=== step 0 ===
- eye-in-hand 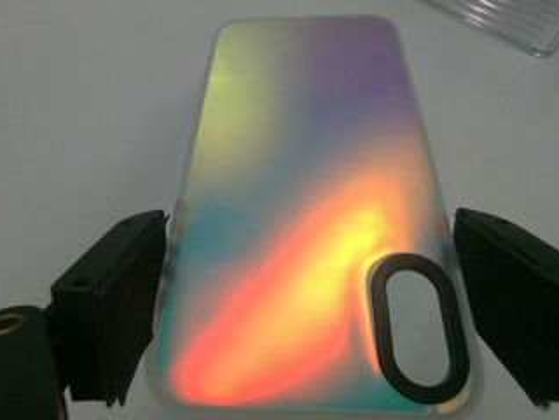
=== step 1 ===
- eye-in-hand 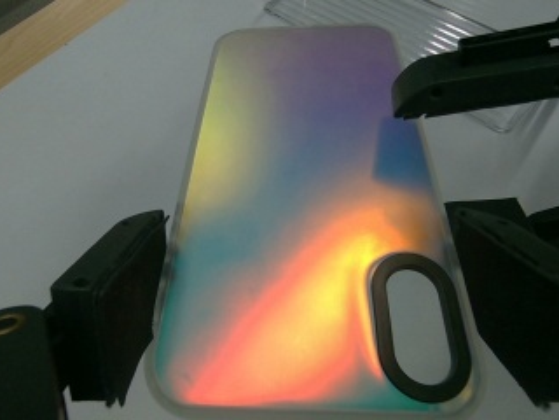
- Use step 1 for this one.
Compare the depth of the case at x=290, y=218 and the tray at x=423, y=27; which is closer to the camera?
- the case
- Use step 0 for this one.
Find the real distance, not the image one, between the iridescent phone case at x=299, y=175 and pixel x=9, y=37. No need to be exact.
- around 10 inches
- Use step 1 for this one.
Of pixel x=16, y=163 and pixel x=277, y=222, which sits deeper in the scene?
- pixel x=16, y=163
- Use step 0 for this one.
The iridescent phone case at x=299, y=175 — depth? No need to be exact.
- around 4 inches
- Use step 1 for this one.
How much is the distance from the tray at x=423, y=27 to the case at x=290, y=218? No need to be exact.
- around 13 inches
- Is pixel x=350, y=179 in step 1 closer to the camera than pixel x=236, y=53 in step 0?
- yes
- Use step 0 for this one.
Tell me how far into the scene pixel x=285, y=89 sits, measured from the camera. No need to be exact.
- around 5 inches
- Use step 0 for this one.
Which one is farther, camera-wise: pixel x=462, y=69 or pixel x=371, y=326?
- pixel x=462, y=69
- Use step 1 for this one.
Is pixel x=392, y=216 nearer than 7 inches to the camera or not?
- yes
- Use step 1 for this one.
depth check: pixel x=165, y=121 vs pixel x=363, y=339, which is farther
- pixel x=165, y=121
